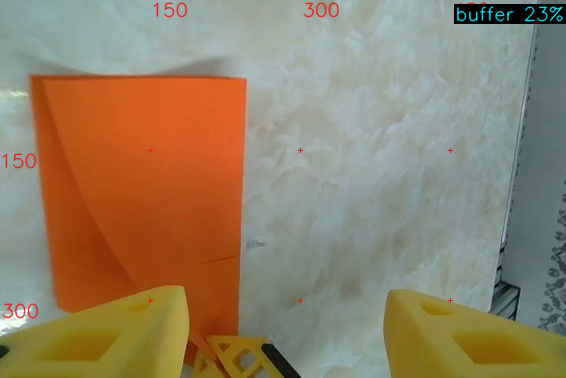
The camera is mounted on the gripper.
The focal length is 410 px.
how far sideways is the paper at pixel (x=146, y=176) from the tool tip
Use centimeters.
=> left 6.6 cm
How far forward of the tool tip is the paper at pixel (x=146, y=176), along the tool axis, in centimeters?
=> about 9.7 cm
